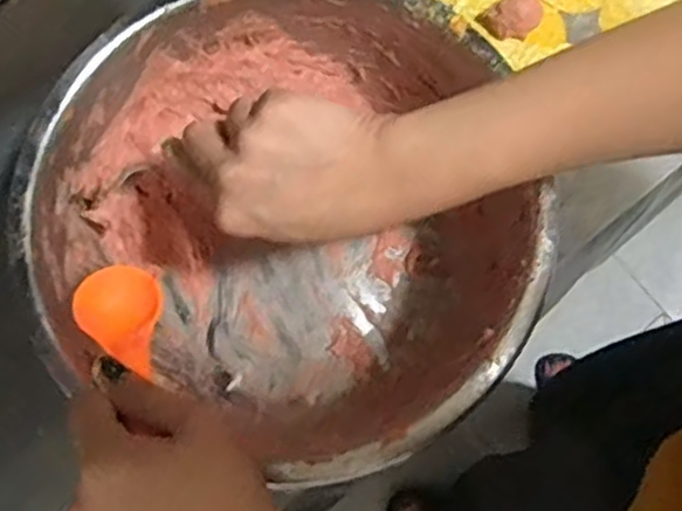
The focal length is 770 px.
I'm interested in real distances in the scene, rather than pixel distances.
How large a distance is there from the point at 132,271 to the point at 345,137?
13.4 centimetres

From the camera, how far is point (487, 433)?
134.0 centimetres

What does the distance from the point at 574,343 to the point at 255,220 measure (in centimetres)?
114.9

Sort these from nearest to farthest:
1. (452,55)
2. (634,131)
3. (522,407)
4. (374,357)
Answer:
(634,131) → (452,55) → (374,357) → (522,407)

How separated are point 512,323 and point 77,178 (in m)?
0.266

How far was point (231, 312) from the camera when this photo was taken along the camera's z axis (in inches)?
20.58

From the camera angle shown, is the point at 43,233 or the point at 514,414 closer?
the point at 43,233

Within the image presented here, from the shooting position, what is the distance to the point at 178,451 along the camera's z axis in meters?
0.325

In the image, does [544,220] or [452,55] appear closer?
[544,220]

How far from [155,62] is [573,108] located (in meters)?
0.269

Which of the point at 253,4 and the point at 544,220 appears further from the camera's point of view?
the point at 253,4

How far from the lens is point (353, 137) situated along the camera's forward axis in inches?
13.90

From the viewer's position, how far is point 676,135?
327 millimetres

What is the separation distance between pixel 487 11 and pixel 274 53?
174mm

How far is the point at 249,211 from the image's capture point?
0.363m

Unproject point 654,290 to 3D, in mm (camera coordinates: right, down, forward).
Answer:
(540, 60, 1336)

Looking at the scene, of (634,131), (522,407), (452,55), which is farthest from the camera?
(522,407)

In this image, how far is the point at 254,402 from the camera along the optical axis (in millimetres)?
501

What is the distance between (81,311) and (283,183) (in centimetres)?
12.0

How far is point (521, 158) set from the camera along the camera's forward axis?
0.345 m

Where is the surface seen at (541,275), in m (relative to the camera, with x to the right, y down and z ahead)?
(0.103, 0.010, 0.400)

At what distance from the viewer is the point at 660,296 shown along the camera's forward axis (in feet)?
4.374

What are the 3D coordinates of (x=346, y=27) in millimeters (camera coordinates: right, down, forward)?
(4, -144, 483)
